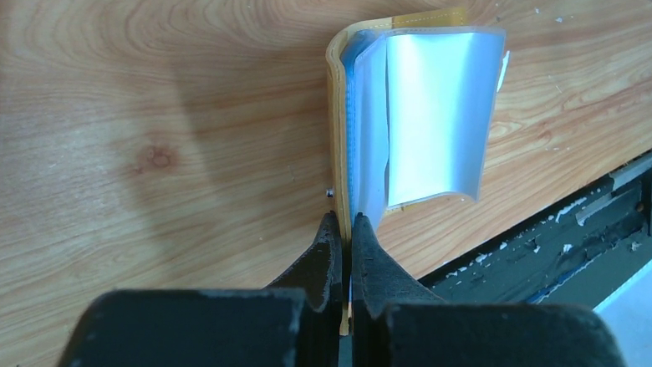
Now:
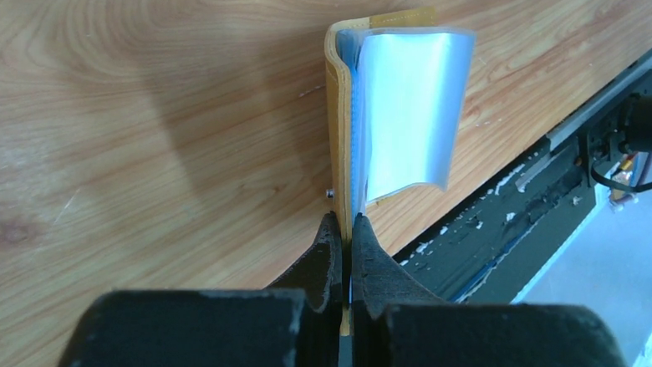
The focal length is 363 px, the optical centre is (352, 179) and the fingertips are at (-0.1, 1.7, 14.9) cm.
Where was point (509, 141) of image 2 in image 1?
[574, 172]
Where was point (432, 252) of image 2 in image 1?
[489, 265]
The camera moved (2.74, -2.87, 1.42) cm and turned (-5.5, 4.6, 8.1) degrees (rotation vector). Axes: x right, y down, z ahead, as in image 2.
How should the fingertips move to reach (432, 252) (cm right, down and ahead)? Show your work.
Same point in image 1: (489, 265)
Lens distortion: small
Without the rotation = (489, 265) rotated by (5.5, -4.6, -8.1) degrees = (463, 210)
Disparity in y = 210 − 252 = -42 px
Pixels from centre = 210 − 179 = 31 px
Depth = (focal length × move down − pixels from centre × move ahead) / disparity = (363 × (-2.87) − 31 × 1.42) / (-42) = (-1041.81 − 44.02) / (-42) = -1085.83 / (-42) = 25.9 cm
Right of the camera = (x − centre x) × depth / focal length = (432 − 352) × 25.9 / 363 = 5.7 cm
Down from the camera = (y − centre y) × depth / focal length = (252 − 179) × 25.9 / 363 = 5.2 cm
Offset = (right, down, depth) − fingertips = (5.7, 5.2, 25.9) − (-0.1, 1.7, 14.9) = (5.8, 3.5, 11.0) cm
Between the fingers? no
